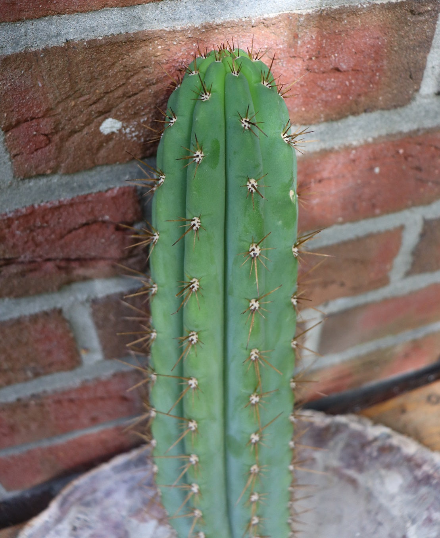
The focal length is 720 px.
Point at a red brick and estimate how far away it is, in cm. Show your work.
Position in the image: (349, 267)
Endpoints: (300, 289), (399, 244)
Span in pixels = sqrt((399 - 300)^2 + (289 - 244)^2) = 109 px
Physical span ≈ 11.5 cm
Distance = focal length * physical span / span in pixels = 720 * 11.5 / 109 = 76.0 cm
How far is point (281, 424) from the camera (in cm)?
63.5
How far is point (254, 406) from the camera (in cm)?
60.5
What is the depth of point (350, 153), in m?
0.684
